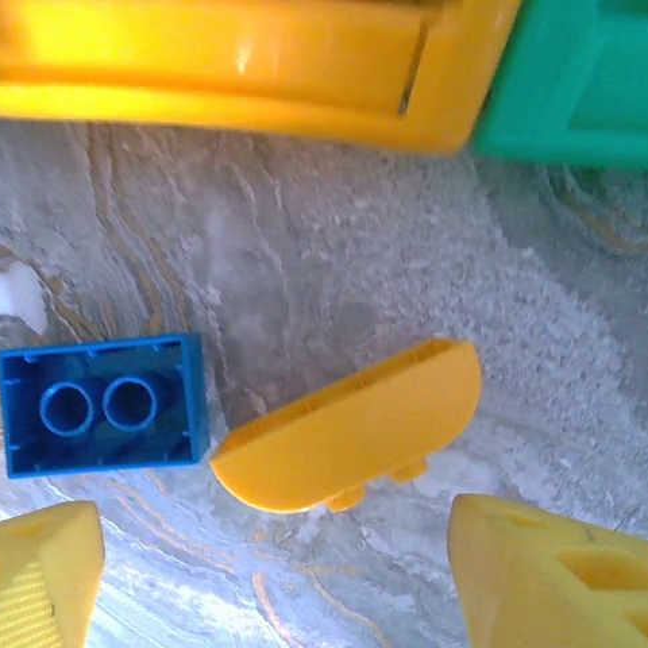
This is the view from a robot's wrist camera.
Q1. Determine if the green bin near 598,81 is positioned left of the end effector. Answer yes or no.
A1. No.

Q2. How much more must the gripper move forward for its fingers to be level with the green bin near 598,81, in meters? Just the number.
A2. 0.041

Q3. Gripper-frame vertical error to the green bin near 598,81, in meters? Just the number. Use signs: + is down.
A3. -0.071

